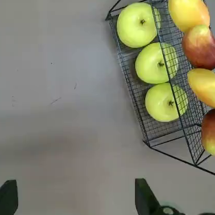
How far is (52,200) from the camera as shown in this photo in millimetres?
626

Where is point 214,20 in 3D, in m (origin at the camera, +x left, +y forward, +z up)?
(-0.313, 0.620, 0.257)

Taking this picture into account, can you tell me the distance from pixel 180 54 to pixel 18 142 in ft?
1.812

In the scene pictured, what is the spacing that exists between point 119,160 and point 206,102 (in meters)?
0.313

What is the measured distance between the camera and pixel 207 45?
40.6 centimetres

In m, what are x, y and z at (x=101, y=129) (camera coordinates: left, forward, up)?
(0.020, 0.620, -0.067)

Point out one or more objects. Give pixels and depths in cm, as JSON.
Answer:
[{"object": "fruit shelf", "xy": [158, 133], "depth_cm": 63.9}]

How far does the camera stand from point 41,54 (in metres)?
0.574

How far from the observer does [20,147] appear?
59.5 centimetres

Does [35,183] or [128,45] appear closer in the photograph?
[128,45]

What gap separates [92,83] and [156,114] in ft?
0.678

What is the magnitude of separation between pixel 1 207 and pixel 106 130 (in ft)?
1.700

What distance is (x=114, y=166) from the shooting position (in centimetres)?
63.9

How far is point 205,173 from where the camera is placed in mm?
681

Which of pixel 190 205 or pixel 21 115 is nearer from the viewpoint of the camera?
pixel 21 115

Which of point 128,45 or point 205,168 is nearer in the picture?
point 128,45

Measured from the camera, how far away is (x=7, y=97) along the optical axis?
0.574 metres

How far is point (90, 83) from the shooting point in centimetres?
60.1
